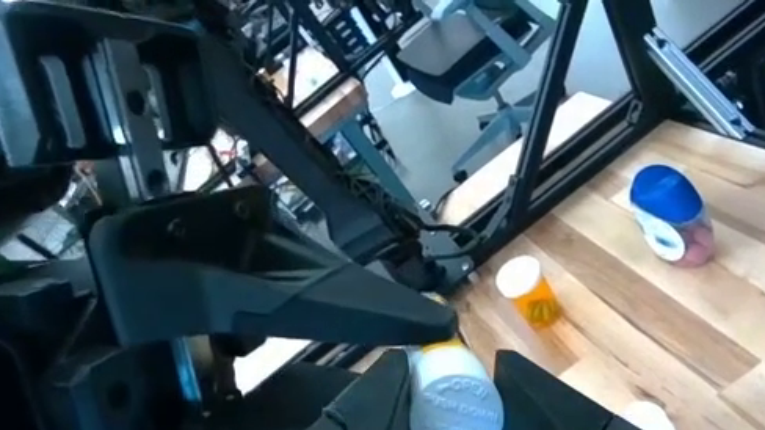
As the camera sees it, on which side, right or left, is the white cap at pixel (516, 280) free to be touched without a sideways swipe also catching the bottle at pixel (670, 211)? Left.
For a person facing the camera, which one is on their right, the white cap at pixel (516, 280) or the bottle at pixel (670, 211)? The white cap.
